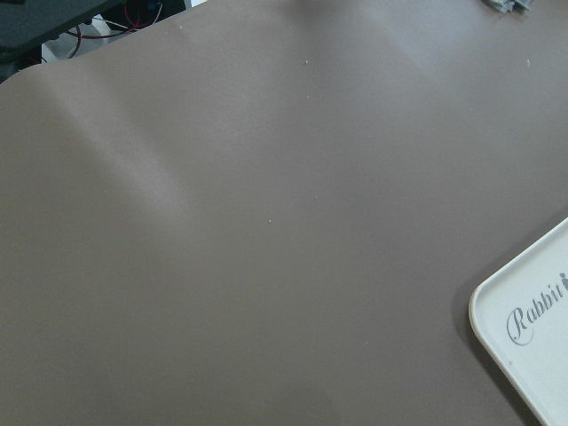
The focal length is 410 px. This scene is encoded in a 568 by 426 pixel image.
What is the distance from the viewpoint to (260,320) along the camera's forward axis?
337 millimetres

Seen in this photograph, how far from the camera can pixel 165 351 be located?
319 mm

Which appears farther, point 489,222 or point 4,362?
point 489,222

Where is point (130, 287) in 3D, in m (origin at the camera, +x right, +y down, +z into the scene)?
(-0.124, 0.059, 0.334)

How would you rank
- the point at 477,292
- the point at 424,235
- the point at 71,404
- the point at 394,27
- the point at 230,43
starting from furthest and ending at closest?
the point at 394,27 → the point at 230,43 → the point at 424,235 → the point at 477,292 → the point at 71,404

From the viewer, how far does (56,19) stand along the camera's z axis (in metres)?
0.408

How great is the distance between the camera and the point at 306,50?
1.482 feet

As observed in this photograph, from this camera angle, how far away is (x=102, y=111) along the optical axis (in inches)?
15.44

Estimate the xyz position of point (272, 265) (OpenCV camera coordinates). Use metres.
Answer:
(-0.011, 0.043, 0.355)

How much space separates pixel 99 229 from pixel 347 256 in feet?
0.702

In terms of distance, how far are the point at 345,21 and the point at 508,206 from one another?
270mm

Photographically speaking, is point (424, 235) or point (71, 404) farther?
point (424, 235)

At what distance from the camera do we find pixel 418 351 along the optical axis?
1.123ft

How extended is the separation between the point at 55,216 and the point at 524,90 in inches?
19.77

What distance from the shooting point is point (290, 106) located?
16.58 inches

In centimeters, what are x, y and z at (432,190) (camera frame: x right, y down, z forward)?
(14.5, -2.5, 40.3)

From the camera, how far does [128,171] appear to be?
14.63 inches

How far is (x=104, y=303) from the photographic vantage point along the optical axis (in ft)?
1.072

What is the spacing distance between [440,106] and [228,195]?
0.822 feet

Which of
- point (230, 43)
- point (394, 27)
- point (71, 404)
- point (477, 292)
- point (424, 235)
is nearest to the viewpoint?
point (71, 404)

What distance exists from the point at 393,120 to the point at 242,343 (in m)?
0.269

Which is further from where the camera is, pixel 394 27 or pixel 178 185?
pixel 394 27

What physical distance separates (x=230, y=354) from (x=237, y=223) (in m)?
0.111
